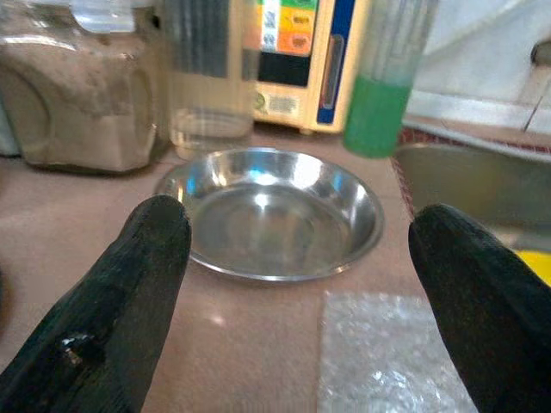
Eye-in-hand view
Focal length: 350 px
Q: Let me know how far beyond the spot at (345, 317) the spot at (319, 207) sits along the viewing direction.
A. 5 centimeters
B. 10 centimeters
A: B
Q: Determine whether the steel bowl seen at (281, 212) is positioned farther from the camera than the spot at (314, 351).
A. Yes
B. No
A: A
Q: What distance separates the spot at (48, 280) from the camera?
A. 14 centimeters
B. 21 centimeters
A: B
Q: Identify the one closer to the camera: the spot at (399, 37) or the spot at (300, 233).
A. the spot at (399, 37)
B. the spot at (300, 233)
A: B
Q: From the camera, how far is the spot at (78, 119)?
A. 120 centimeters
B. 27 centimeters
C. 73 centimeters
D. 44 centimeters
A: B
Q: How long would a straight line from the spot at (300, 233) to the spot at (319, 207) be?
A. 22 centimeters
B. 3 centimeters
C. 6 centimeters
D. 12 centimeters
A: B
